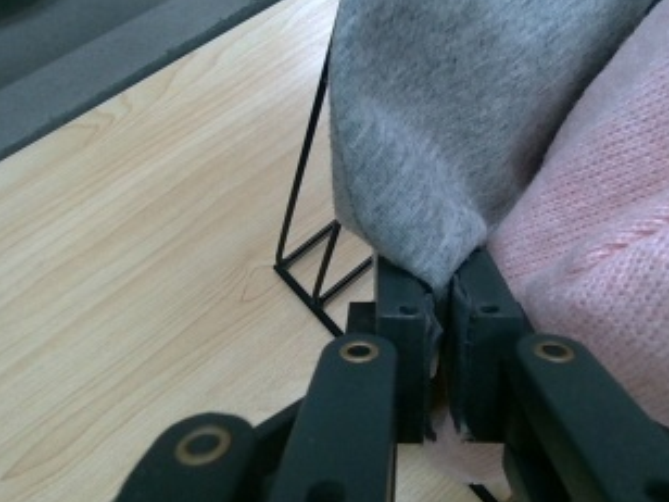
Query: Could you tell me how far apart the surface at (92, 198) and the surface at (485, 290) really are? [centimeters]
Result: Approx. 27.3 cm.
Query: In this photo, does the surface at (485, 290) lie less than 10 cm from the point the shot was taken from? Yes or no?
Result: Yes.
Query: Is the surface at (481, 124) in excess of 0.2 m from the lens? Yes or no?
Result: No.
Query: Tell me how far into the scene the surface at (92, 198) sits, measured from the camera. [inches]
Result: Approx. 11.5 in.
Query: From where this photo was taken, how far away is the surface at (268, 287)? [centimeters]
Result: Approx. 24.9 cm.
